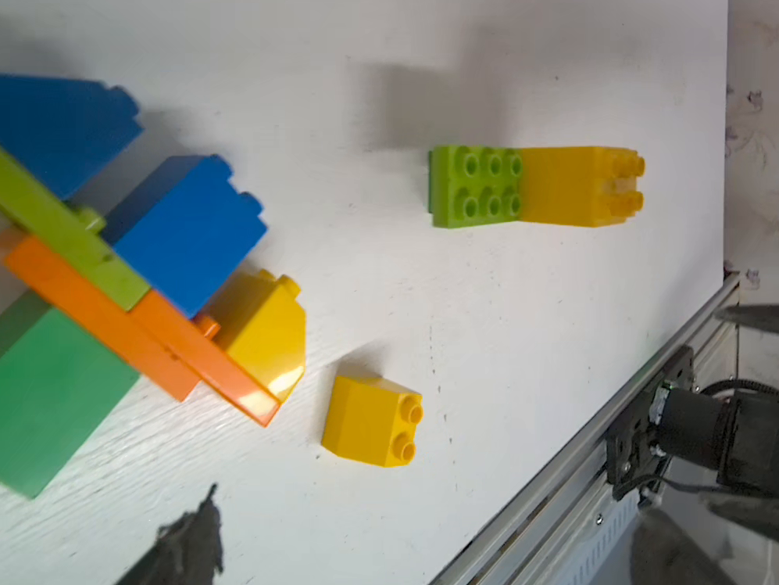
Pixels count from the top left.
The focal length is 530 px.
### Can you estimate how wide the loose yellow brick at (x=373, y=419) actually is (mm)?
43 mm

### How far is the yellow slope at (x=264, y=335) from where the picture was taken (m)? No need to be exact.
0.18 m

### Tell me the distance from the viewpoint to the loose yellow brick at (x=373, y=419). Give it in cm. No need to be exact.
24 cm

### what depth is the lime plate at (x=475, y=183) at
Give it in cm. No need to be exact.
22 cm

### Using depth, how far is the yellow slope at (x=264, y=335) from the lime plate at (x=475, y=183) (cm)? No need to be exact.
10 cm

